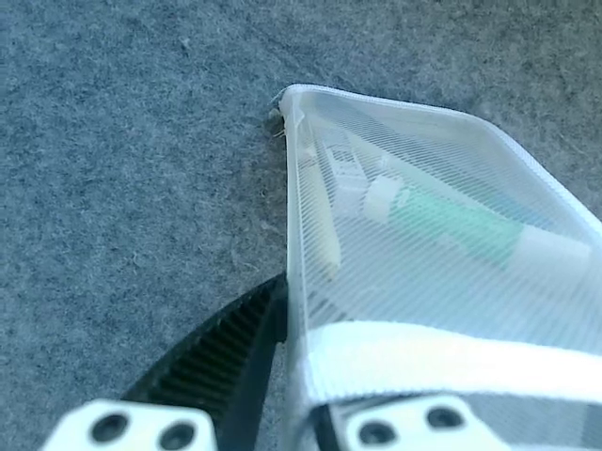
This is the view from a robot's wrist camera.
Distance of the spot at pixel (190, 74) from the lens? Give it in centimetres. -> 26.1
Calculate the distance from the spot at pixel (67, 298) to the spot at pixel (500, 101). Give it in centimetres. -> 29.7
How far is the spot at pixel (341, 66) away from the spot at pixel (54, 165)? Give it in centimetres. -> 18.4
Say the depth of the spot at pixel (500, 101). Give it in centimetres. -> 28.8
depth of the spot at pixel (237, 25)
Give it in centimetres. -> 26.8
Of the spot at pixel (341, 66) and the spot at pixel (67, 298), which lies nearer to the camera? -> spot at pixel (67, 298)
